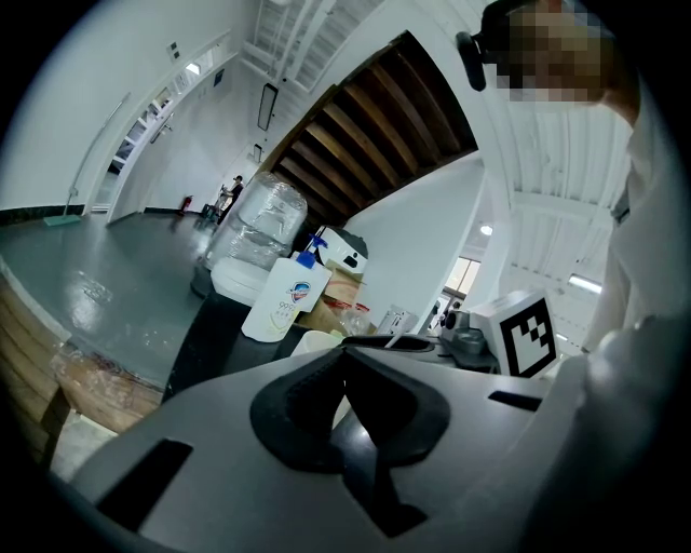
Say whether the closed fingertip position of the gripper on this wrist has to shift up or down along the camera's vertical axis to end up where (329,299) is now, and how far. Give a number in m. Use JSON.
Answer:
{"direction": "down", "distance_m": 0.141}

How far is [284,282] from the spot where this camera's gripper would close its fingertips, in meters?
0.166

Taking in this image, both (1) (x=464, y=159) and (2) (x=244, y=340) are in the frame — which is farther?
(1) (x=464, y=159)

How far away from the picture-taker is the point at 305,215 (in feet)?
4.306

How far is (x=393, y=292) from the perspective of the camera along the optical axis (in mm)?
1363

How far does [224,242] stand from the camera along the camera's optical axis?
983mm

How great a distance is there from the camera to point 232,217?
39.13 inches

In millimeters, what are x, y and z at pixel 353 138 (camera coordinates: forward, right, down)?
(1325, 90, -1321)

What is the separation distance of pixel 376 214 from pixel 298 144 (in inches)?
49.32

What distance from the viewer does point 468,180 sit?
1.234 meters

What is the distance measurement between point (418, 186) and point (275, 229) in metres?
1.645

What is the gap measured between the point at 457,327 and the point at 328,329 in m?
0.866

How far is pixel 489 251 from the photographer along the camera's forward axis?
61.72 inches

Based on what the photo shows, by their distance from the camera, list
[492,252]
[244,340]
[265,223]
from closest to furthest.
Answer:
[244,340] < [265,223] < [492,252]

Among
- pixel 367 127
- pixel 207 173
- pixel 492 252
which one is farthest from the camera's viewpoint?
pixel 207 173

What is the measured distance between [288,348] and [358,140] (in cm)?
182.7

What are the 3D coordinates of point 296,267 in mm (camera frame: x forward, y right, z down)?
(246, -75, -9)

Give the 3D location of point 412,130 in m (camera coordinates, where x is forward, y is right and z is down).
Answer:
(1.171, 0.646, -1.354)

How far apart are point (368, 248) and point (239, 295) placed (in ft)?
4.599

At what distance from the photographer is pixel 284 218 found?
1164mm

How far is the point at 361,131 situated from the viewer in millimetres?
1316

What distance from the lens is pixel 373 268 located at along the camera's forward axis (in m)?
1.653

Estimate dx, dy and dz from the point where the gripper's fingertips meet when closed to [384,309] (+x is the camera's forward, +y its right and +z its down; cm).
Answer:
(123.2, 33.6, 25.4)

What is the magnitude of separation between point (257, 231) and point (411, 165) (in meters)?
1.655

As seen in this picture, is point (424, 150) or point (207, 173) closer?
point (424, 150)

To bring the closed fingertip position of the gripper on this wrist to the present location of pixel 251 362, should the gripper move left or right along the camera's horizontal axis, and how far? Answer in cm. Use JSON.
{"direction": "left", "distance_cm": 13.2}
